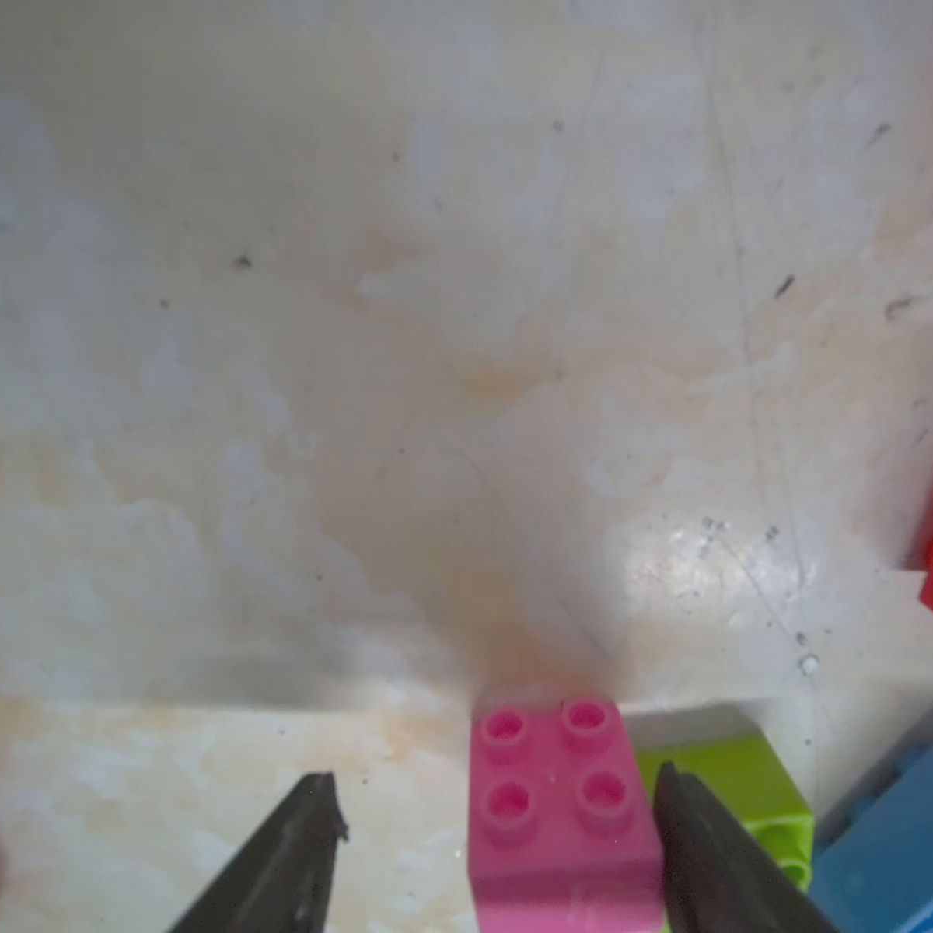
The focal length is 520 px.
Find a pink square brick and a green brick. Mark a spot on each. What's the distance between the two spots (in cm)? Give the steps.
Pink square brick: at (567, 847), depth ≈ 8.1 cm
Green brick: at (738, 769), depth ≈ 10.8 cm
Difference across the image ≈ 4.0 cm
Depth difference = 10.8 - 8.1 = 2.7 cm
Total distance = sqrt(difference across the image^2 + depth difference^2) = sqrt(4.0^2 + 2.7^2) = 4.8 cm
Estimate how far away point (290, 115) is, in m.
0.071
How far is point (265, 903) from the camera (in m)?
0.064
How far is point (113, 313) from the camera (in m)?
0.080
